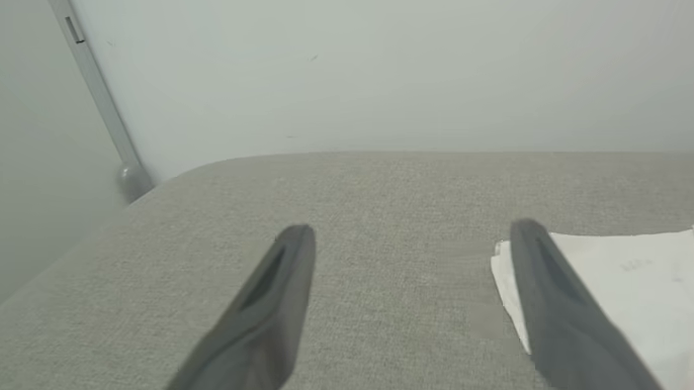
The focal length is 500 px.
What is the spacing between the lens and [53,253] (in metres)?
0.722

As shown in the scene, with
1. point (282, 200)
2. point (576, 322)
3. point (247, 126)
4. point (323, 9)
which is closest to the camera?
point (576, 322)

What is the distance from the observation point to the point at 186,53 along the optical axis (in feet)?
2.347

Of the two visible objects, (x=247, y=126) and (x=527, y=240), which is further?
(x=247, y=126)

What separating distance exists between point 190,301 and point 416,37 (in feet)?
1.345

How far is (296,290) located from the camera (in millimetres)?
95

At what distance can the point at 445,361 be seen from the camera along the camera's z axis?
0.233 meters

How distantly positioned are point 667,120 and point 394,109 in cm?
33.5

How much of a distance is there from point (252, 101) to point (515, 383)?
0.586 metres

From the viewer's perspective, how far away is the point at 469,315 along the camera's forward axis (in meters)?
0.254

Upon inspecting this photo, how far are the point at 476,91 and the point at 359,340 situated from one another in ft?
1.388

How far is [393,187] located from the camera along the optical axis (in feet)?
1.307

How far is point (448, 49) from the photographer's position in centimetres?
58.3

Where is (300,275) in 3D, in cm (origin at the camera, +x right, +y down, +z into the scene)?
(-0.8, 1.5, 9.8)

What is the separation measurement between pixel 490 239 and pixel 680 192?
144 mm

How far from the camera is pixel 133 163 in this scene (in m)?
0.844

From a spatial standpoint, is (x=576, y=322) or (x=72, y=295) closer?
(x=576, y=322)

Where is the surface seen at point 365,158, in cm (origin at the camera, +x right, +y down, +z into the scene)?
(1.8, -3.5, 46.9)

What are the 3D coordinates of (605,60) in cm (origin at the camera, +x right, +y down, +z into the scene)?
(29.1, -15.5, 52.2)

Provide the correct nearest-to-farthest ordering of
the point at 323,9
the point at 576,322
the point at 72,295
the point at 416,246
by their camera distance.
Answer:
the point at 576,322 < the point at 416,246 < the point at 72,295 < the point at 323,9

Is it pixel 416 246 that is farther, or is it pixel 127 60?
pixel 127 60

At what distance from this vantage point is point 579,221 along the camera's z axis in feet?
1.002

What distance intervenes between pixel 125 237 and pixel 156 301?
0.366 feet
